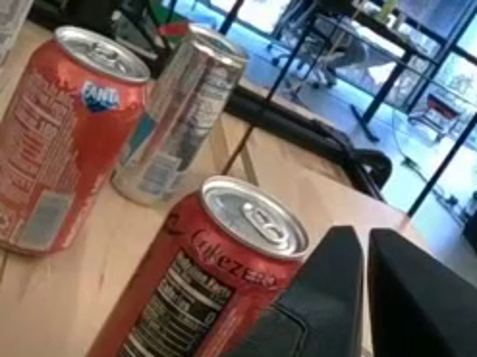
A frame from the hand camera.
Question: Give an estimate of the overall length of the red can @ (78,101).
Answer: about 128 mm

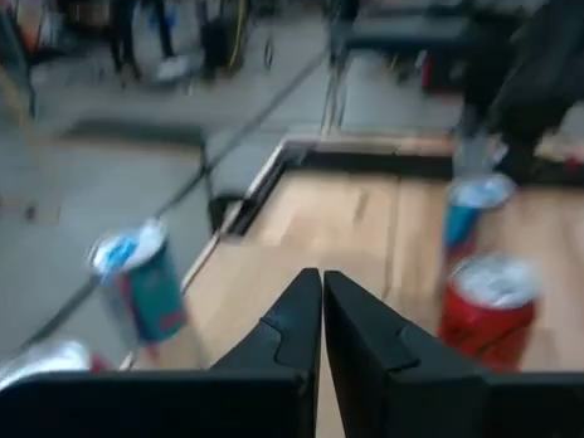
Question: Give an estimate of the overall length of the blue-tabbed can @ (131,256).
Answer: about 80 mm

